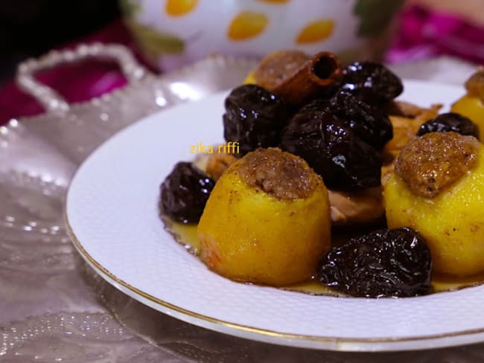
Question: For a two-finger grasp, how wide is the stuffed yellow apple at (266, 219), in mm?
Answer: 55 mm.

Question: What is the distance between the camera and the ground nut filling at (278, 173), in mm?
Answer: 361 mm.

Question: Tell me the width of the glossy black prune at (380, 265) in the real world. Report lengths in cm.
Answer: 2.6 cm.

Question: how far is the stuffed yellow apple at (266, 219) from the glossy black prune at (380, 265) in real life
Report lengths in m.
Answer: 0.048 m.

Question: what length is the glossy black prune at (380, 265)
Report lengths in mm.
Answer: 45 mm.

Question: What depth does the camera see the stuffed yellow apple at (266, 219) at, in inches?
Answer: 13.9 in.

